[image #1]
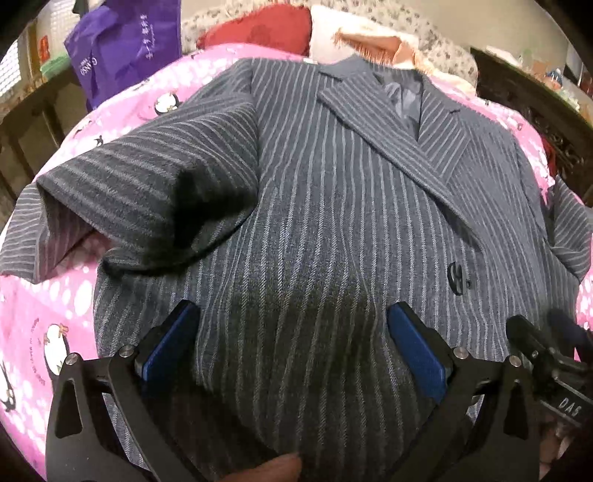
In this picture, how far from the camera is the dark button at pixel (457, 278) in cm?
11 centimeters.
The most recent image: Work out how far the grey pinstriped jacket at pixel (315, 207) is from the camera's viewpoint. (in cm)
12 centimeters.
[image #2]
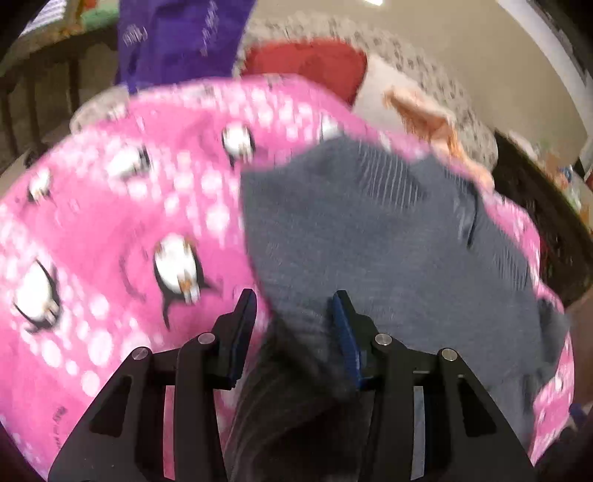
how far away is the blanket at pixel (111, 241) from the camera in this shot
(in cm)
12 centimeters.
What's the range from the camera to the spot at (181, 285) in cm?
13 centimeters.
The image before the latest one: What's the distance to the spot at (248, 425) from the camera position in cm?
7 centimeters.
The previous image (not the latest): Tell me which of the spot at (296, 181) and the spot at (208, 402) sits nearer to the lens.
The spot at (208, 402).
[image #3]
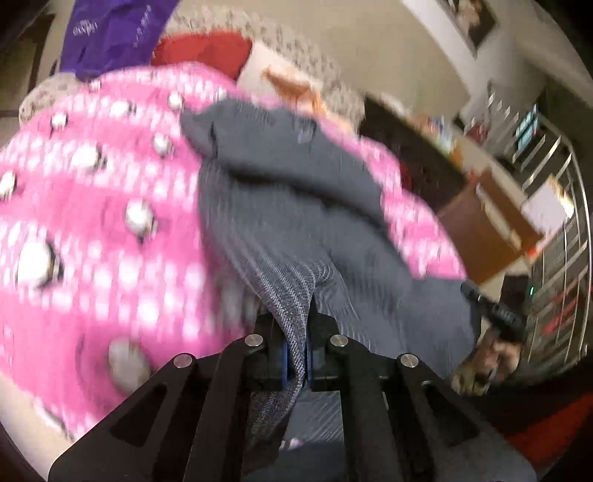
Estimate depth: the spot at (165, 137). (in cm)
26 centimeters.
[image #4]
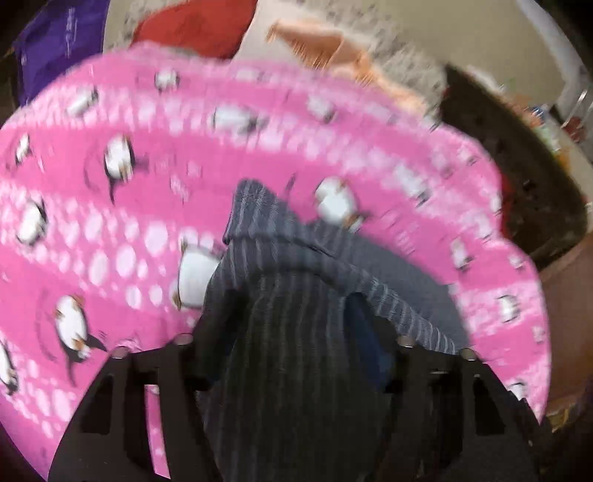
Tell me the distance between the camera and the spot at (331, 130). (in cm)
21 centimeters.
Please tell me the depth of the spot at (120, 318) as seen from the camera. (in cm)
11 centimeters.
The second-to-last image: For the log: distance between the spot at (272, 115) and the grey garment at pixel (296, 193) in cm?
22 centimeters.
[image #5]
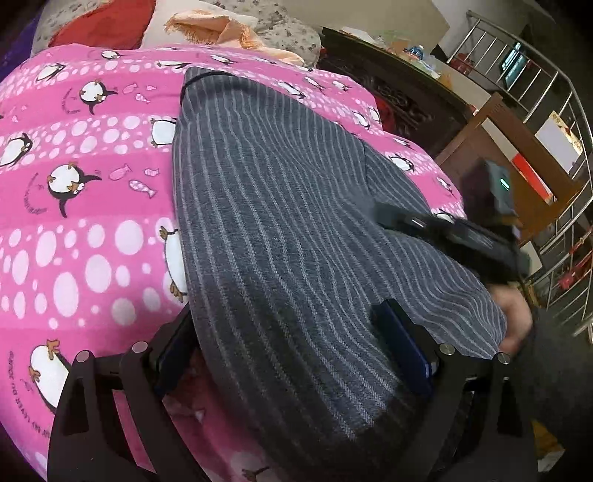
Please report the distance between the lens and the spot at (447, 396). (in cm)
5 centimeters.
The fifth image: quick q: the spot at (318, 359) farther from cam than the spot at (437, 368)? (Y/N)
Y.
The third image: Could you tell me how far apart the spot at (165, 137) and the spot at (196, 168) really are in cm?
8 centimeters.
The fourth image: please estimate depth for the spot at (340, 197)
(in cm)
17 centimeters.
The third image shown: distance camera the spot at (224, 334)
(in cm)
17 centimeters.
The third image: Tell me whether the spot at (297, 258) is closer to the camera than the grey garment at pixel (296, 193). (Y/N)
Y.
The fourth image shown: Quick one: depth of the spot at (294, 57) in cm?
45 centimeters.
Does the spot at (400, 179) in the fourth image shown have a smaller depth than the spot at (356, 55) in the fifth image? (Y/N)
Y.
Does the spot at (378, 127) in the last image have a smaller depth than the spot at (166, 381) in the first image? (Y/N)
N.
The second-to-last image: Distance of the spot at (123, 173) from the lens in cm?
14 centimeters.
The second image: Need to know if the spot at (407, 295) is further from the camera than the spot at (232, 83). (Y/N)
N.
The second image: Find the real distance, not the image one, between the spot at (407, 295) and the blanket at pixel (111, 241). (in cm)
21 centimeters.
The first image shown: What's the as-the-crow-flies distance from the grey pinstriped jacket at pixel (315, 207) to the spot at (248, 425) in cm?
11 centimeters.
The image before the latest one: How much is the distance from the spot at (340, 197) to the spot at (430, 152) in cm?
21 centimeters.
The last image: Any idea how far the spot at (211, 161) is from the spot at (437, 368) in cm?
16 centimeters.
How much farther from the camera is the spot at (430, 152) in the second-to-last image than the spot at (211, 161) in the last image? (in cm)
13 centimeters.
